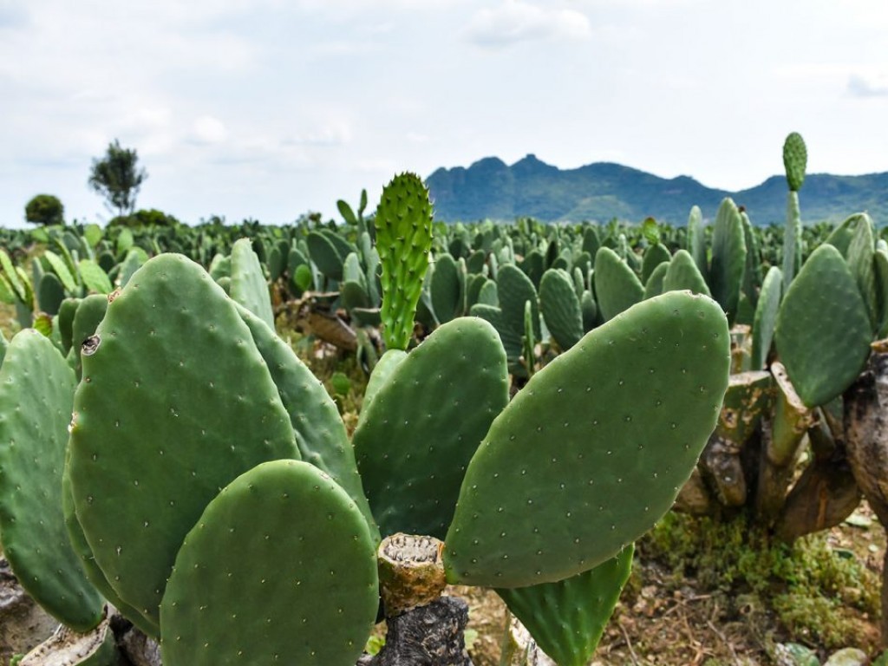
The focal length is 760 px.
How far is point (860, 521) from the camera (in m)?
3.480
